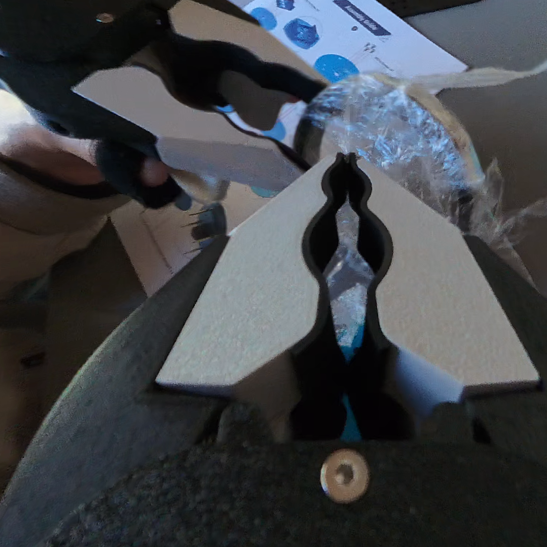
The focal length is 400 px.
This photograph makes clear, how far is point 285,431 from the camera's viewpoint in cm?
23.8

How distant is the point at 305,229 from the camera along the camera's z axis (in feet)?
0.320

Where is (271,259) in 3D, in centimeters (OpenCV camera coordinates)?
(0.0, -0.4, 9.1)

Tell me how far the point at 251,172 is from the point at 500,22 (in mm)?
256

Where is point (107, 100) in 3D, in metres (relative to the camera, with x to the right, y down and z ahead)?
(-0.062, -0.067, 0.157)

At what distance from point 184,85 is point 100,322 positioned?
0.614 feet

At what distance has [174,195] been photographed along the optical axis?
203 mm

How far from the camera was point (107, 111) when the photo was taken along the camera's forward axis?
0.511 ft

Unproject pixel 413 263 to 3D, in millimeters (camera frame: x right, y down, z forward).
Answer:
(31, -3, 84)

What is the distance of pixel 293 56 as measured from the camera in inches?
6.56

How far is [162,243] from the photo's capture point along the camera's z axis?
31.7cm

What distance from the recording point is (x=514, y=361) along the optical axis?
0.210 ft

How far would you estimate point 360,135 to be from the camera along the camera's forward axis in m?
0.143

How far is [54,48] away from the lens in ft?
0.533
